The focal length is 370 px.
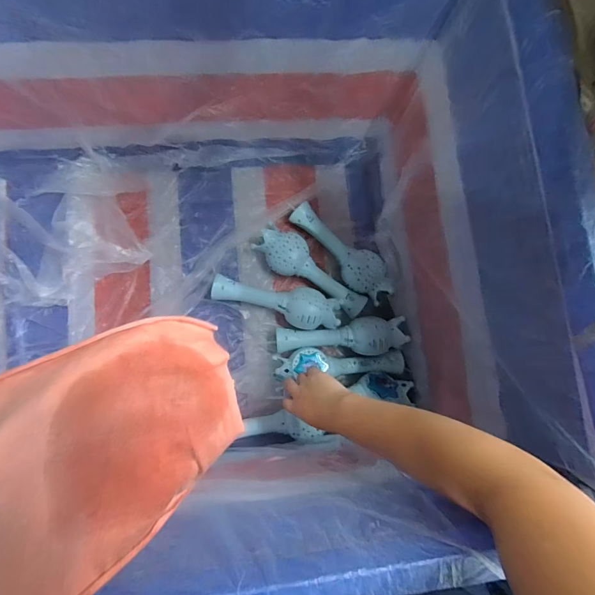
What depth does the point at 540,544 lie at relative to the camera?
0.252m

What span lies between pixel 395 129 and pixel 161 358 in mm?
575

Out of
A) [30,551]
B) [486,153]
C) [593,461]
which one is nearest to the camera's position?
[30,551]

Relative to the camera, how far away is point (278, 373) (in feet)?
2.096

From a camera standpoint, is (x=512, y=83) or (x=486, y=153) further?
(x=486, y=153)

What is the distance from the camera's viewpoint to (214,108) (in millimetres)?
593

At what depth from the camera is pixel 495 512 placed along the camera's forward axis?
285mm

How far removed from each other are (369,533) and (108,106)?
648mm

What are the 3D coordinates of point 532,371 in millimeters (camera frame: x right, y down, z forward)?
(248, 80, 414)

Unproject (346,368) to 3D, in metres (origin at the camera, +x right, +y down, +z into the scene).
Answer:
(0.086, 0.129, 0.678)

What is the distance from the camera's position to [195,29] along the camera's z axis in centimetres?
44.6

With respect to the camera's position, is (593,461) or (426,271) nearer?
(593,461)

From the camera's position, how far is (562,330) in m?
0.381

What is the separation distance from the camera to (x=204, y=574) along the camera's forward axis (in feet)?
0.933

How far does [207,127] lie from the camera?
640 millimetres

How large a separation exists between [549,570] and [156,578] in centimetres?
27.6

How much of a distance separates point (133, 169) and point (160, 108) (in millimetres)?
169

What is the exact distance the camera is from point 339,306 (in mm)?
707

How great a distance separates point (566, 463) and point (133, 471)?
1.284ft

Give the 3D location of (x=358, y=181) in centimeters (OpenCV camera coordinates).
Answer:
(12.0, -23.6, 77.4)

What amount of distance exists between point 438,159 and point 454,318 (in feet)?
0.753

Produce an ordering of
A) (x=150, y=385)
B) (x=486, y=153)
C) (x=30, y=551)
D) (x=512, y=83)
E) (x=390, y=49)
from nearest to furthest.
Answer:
1. (x=30, y=551)
2. (x=150, y=385)
3. (x=512, y=83)
4. (x=486, y=153)
5. (x=390, y=49)

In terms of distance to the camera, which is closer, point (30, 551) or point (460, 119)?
point (30, 551)
